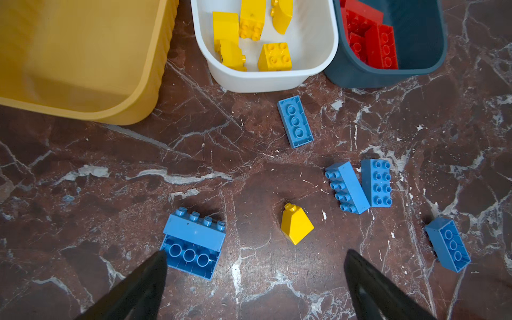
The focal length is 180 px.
[request] Which is nearer to the fingers' tips: the yellow wedge lego @ (296, 223) or the yellow tub @ (84, 52)? Use a full sentence.
[reply] The fingertips lie closer to one of the yellow wedge lego @ (296, 223) and the yellow tub @ (84, 52): the yellow wedge lego.
[request] Does the white tub @ (310, 37) lie left or right of the jaws? Use a full sentence.
[reply] Relative to my fingers, the white tub @ (310, 37) is on my right.
[request] Work out how far the white tub @ (310, 37) is from the camera's viewpoint. Use a full sentence.
[reply] The camera is separated from the white tub @ (310, 37) by 9.9 in.
[request] I want to point straight at the white tub @ (310, 37). In my camera view, up or down? Use a full sentence.
[reply] In the camera picture, the jaws need to travel toward the white tub @ (310, 37) by going up.
